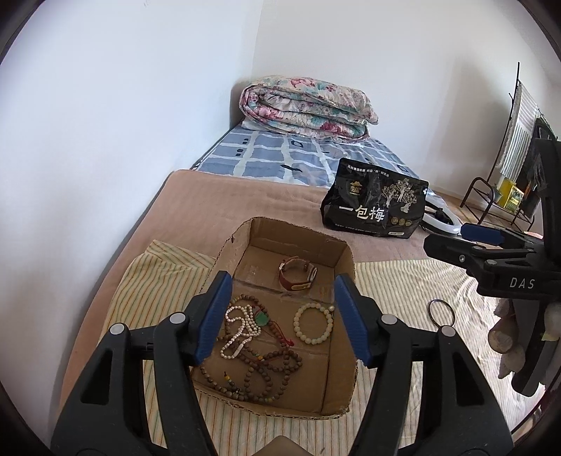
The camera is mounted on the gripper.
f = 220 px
Operator: Depth to the surface at (406, 173), please. (Unit: cm) Digits only.
Robot: 95.7
Operator: I want to know how far the surface at (396, 226) is from the camera. (Unit: cm) Digits only.
Robot: 44.1
Operator: How far away does the surface at (210, 56) sit from the point where this was shot, in cm? Digits only.
Robot: 53.4
Operator: Estimate depth: the surface at (149, 383). (Unit: cm) Digits only.
Robot: 16.1
Operator: Taking 130 cm as the threshold, is the surface at (231, 133) beyond it from the camera?
Robot: No.
Operator: Is the surface at (389, 60) less than 50 cm from the camera?
Robot: No.
